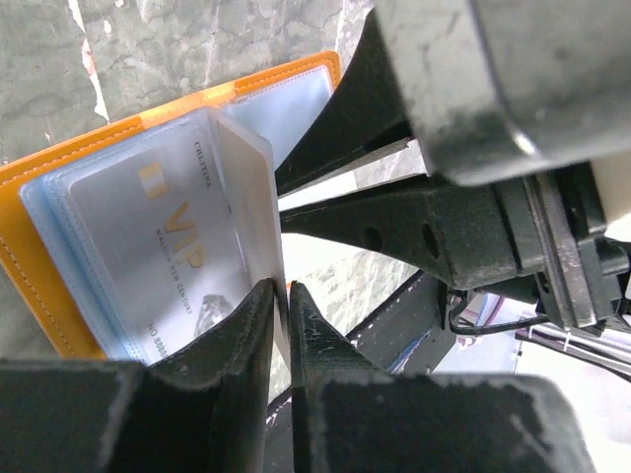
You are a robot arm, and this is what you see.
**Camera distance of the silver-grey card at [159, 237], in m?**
0.149 m

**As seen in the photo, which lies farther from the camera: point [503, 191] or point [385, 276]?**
Point [385, 276]

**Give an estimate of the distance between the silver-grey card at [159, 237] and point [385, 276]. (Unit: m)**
0.204 m

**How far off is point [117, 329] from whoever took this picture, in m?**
0.146 m

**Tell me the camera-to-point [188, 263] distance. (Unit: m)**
0.160 m

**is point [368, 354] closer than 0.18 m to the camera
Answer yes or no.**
No

